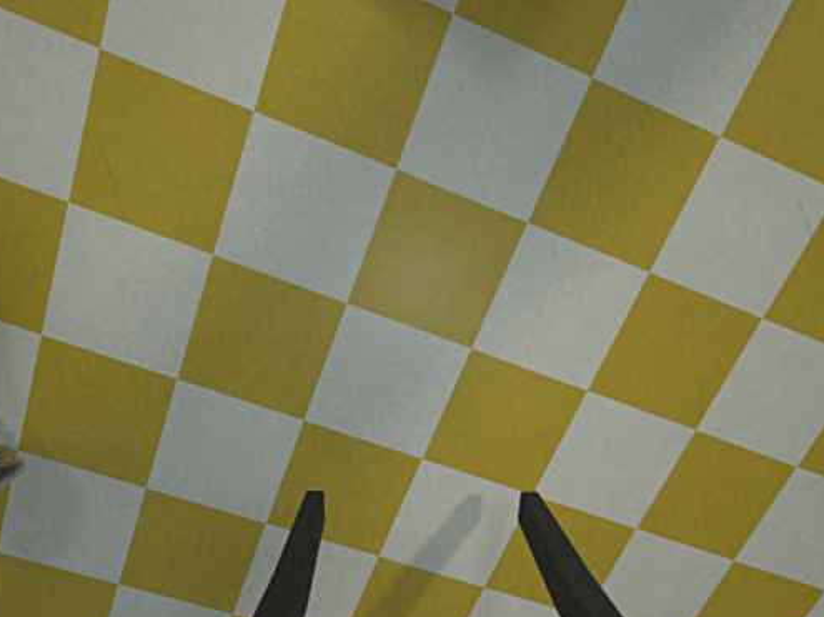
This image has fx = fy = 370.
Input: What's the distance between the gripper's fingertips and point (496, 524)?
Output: 0.036 m
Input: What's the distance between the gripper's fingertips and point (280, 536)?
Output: 0.050 m
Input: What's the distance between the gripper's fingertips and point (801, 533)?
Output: 0.131 m
